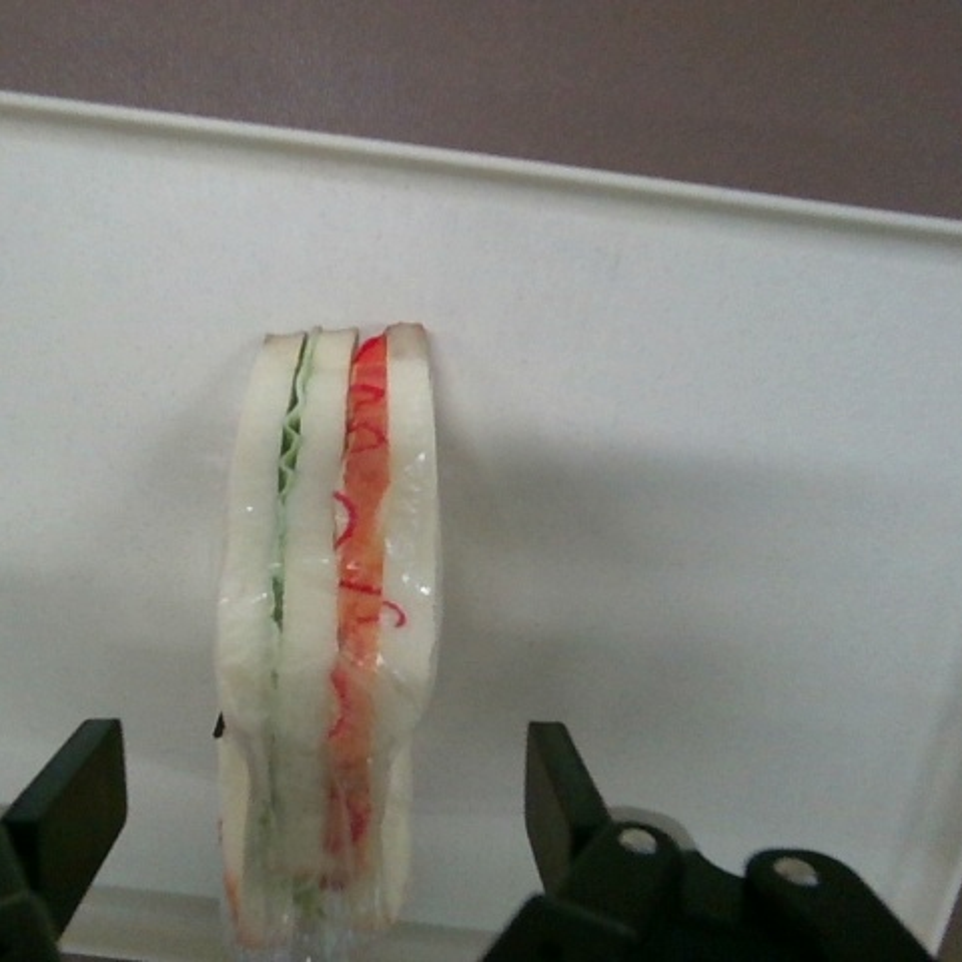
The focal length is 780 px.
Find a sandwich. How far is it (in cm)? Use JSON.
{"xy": [333, 602], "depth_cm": 16.4}
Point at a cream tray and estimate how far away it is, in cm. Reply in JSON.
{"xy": [704, 502], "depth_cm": 23.2}
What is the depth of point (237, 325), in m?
0.22
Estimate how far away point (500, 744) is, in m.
0.25
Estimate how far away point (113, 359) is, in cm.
22.5
